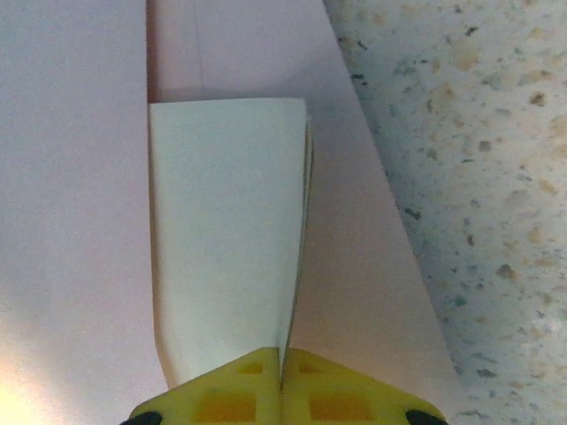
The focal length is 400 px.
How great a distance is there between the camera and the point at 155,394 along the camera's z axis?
0.119 metres

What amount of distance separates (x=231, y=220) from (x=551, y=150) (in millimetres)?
64

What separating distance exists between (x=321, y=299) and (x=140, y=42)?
0.070 meters

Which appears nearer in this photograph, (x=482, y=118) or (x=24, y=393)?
(x=482, y=118)

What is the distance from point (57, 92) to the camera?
9.6cm

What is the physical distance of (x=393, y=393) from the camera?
68 mm

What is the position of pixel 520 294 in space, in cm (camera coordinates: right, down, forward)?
(4.7, 1.6, 7.8)

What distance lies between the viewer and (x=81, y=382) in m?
0.129

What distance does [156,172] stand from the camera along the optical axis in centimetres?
9.4

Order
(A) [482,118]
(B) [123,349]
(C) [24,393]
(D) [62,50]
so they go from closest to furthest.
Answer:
(A) [482,118], (D) [62,50], (B) [123,349], (C) [24,393]

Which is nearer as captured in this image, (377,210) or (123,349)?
(377,210)

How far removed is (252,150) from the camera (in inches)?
3.35

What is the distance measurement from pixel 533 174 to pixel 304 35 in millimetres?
49

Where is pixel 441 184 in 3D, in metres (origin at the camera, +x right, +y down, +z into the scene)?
(0.030, -0.005, 0.076)

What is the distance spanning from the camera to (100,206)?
0.337 ft

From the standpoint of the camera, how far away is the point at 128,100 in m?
0.091

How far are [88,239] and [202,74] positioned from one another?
5.8 cm

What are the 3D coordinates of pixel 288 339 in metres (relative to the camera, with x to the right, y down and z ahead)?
(0.001, 0.030, 0.091)

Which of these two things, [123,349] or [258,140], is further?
[123,349]

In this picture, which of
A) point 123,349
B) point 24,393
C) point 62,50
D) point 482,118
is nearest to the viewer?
point 482,118

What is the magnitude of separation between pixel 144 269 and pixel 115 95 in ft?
0.147

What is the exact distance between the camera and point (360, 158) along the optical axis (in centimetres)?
7.9
